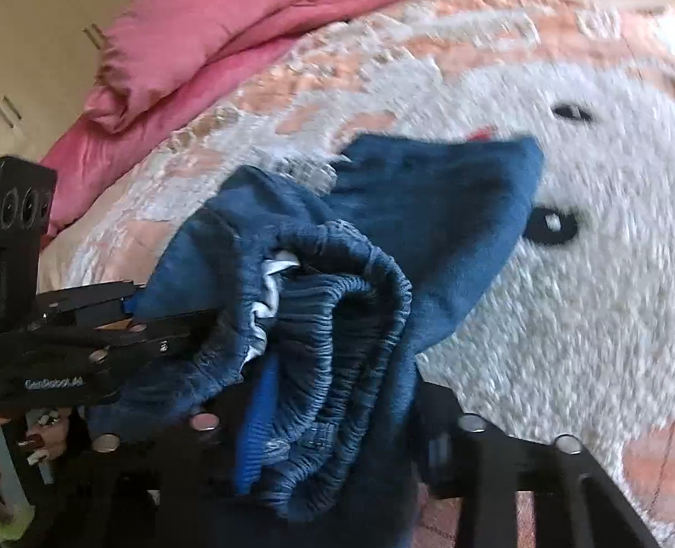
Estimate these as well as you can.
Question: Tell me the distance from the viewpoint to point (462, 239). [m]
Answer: roughly 0.129 metres

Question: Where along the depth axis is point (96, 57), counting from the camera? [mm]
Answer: roughly 1519 millimetres

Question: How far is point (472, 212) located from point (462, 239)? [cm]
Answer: roughly 1.5 centimetres

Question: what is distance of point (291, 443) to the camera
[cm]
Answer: roughly 10.2 centimetres

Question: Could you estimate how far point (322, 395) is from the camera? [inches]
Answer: roughly 4.1 inches

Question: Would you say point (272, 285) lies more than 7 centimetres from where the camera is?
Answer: yes

